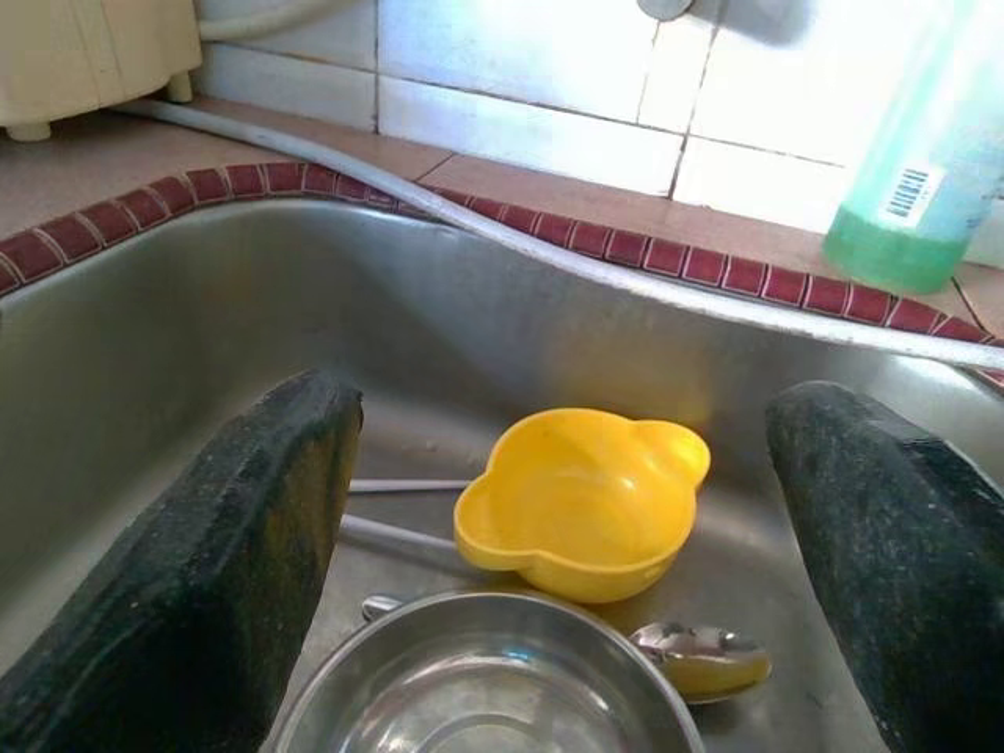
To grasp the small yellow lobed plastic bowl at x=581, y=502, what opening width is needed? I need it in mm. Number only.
106
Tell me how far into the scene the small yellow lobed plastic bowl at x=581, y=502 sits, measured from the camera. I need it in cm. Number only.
34.1
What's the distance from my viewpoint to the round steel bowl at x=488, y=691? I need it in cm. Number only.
28.4
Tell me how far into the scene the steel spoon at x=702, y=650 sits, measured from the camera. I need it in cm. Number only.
29.4
